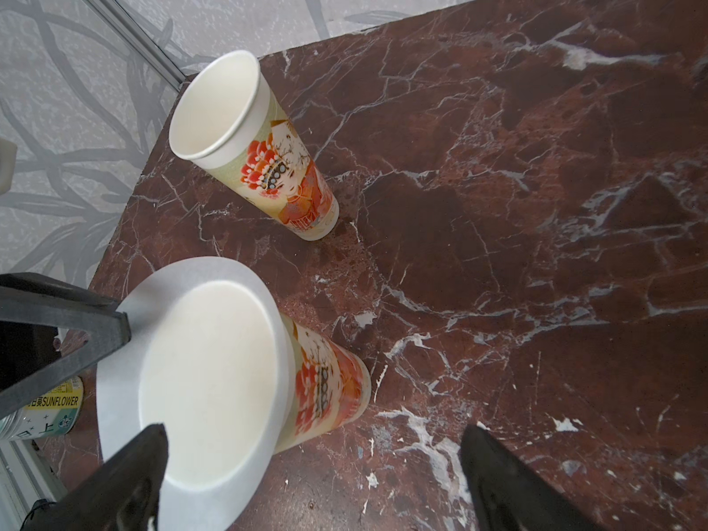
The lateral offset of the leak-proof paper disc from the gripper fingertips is 5 cm left.
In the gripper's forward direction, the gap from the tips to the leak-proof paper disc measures 4 cm.
